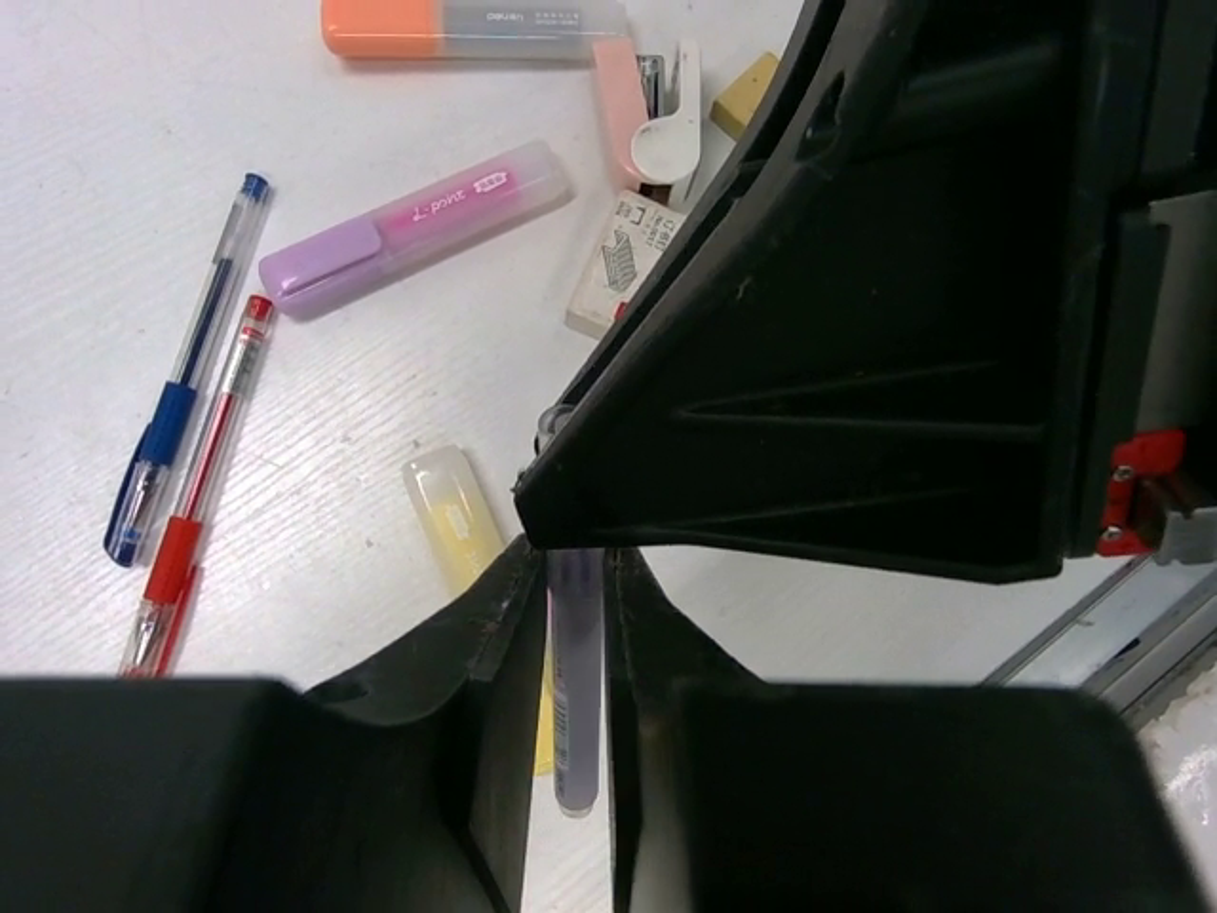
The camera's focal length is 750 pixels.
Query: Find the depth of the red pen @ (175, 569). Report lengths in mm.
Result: 251 mm
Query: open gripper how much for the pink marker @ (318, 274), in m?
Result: 0.024 m
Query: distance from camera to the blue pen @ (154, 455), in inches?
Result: 10.0 in
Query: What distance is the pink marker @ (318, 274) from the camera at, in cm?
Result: 26.3 cm
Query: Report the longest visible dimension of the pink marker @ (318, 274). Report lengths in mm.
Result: 118 mm
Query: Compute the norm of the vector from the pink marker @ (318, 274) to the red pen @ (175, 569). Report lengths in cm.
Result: 11.3 cm
